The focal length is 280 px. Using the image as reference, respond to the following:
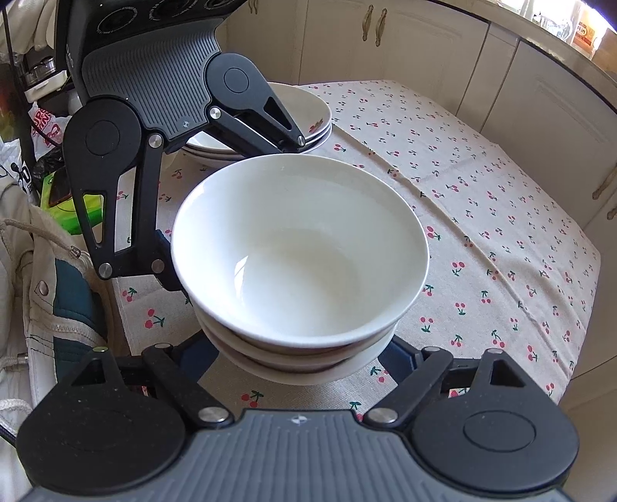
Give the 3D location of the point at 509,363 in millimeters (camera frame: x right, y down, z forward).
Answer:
(67, 32, 70)

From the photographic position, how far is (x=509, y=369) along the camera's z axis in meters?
0.067

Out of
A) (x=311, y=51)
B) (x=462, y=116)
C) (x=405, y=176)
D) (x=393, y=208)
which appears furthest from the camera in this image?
(x=311, y=51)

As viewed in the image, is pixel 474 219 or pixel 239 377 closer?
pixel 239 377

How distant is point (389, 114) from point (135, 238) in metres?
0.422

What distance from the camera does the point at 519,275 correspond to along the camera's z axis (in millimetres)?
232

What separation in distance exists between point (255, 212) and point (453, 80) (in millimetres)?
774

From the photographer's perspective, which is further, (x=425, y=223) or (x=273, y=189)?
(x=425, y=223)

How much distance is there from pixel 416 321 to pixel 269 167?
0.147 meters

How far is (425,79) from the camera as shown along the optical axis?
0.647 m

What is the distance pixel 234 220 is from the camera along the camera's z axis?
0.458 ft

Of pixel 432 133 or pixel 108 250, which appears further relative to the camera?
pixel 432 133

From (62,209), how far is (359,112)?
0.680m

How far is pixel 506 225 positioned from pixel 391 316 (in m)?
0.293

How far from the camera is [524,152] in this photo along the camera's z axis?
0.508 metres

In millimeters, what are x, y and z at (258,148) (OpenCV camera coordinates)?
(-24, -69, 161)

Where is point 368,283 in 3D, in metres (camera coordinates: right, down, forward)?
(0.033, 0.009, 0.134)

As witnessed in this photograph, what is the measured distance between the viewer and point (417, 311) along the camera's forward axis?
0.202m

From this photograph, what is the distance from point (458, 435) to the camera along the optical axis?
0.144ft

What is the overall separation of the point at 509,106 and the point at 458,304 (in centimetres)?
63.2

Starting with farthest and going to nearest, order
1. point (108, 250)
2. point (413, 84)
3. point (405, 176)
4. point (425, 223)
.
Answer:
1. point (413, 84)
2. point (405, 176)
3. point (425, 223)
4. point (108, 250)

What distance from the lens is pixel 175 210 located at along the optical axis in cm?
24.1

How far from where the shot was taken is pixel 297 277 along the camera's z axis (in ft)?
0.478
